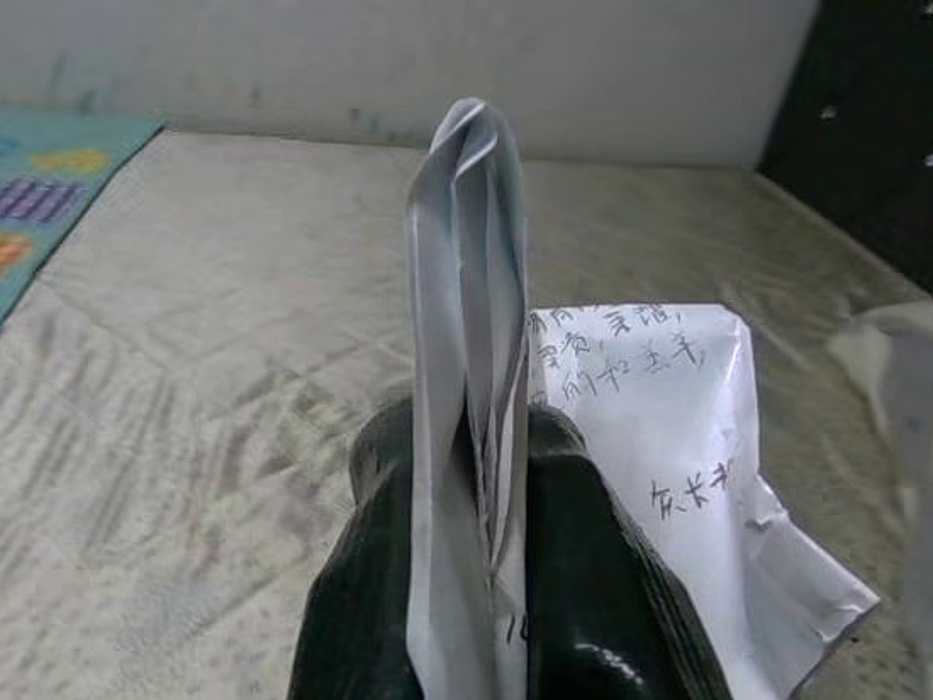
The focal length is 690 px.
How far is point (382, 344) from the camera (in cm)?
78.2
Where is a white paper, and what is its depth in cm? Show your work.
Pixel: (655, 380)
Opposite edges: (600, 305), (828, 651)
Apparent size = √((828 − 600)² + (651 − 305)²) = 414 px
Real size ≈ 7.0 cm
Depth = focal length × real size / apparent size = 690 × 7.0 / 414 = 11.7 cm
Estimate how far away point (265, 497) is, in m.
0.580
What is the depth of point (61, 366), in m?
0.698
